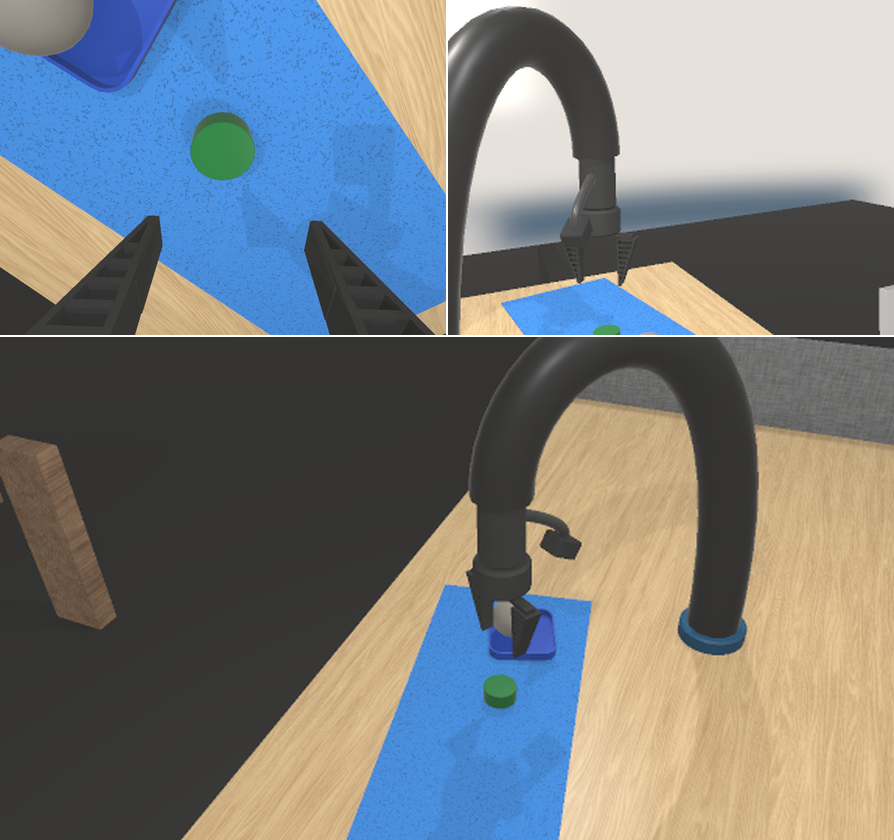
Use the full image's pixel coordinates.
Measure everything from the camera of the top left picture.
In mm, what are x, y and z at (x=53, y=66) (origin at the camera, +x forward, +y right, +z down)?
(177, -106, -63)

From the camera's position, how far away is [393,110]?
19.5cm

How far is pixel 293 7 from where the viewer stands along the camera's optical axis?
16.3 centimetres

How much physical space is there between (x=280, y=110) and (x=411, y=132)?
0.098 metres

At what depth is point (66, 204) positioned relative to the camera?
22.9 cm

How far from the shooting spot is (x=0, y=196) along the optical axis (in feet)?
0.738

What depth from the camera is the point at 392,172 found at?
0.217 meters

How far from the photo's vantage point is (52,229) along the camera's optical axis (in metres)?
0.242

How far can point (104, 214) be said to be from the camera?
23.3 centimetres

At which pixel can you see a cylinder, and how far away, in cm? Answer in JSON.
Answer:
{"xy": [222, 146], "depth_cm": 18.2}

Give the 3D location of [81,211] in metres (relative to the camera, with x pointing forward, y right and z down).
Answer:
(0.233, -0.116, 0.036)

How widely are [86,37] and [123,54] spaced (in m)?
0.023

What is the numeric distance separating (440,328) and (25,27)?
0.453 metres

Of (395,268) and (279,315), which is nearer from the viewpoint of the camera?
(395,268)

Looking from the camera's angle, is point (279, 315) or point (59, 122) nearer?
point (59, 122)

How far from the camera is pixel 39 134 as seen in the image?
198 mm

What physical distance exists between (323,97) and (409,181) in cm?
10.3
